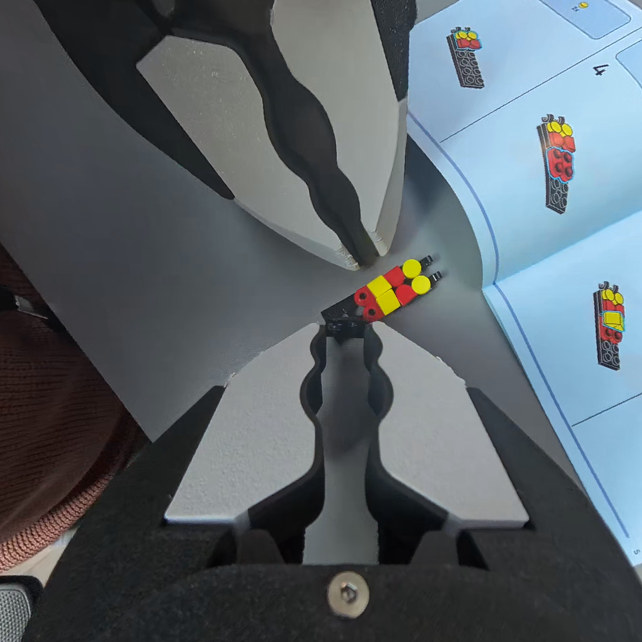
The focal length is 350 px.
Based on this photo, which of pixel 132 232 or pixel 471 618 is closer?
pixel 471 618

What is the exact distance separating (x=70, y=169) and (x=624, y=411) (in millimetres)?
282

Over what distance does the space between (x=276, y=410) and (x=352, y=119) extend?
0.089 meters

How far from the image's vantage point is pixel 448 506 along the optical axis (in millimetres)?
60

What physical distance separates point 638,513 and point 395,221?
0.162 m

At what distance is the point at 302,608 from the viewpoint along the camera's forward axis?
0.044 meters

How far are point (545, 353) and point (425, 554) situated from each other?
0.413 ft

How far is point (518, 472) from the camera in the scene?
0.217ft

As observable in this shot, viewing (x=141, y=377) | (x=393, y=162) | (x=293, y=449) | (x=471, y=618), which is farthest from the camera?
(x=141, y=377)

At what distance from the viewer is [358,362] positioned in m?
0.157

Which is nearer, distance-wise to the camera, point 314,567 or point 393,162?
point 314,567

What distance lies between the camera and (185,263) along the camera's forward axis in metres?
0.174

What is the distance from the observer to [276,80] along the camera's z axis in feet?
0.445

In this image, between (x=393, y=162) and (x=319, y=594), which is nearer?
(x=319, y=594)

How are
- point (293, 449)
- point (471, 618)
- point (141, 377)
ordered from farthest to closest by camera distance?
point (141, 377), point (293, 449), point (471, 618)

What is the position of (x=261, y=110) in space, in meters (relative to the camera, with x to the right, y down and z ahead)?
(-0.017, -0.062, 0.112)

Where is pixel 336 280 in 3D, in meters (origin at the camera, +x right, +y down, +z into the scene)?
(0.008, -0.018, 0.163)

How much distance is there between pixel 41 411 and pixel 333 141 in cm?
19.6

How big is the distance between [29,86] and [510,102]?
8.96 inches

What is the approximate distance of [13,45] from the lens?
0.200 meters

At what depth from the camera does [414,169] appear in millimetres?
164

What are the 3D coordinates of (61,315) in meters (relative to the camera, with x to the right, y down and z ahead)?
(-0.124, -0.001, 0.179)

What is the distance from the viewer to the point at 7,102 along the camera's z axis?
19.6 cm
